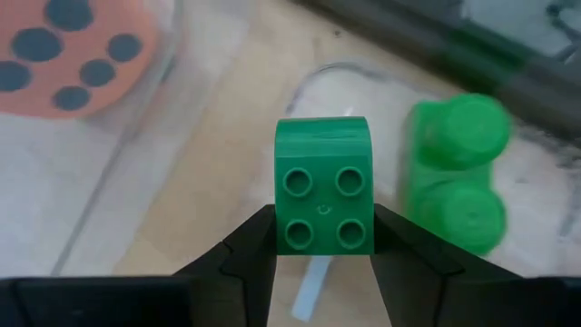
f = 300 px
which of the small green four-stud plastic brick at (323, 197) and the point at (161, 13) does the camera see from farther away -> Farther: the point at (161, 13)
